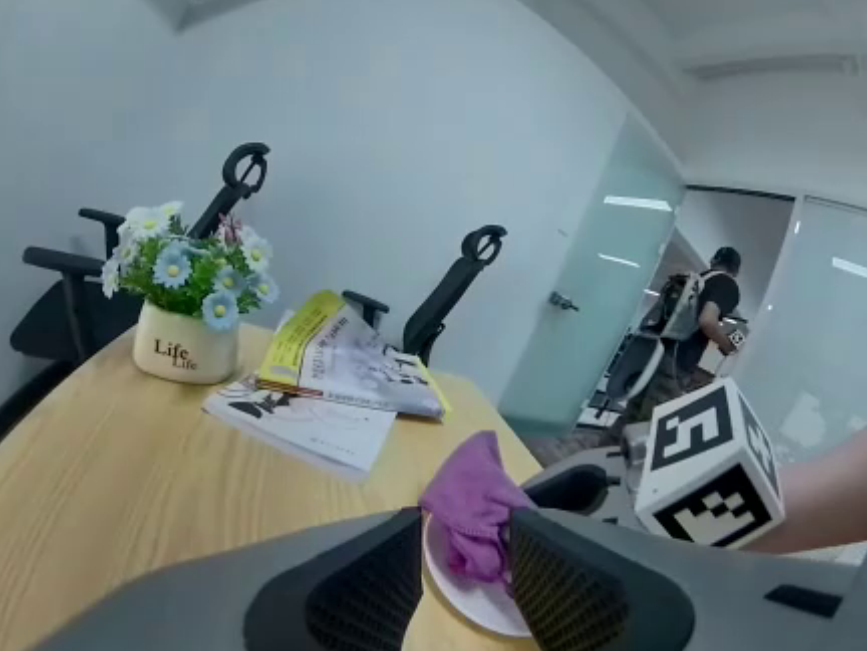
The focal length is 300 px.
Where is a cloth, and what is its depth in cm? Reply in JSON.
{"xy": [468, 505], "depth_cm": 22.3}
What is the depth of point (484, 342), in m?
1.849
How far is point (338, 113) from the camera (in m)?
1.067
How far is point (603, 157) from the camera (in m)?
1.627
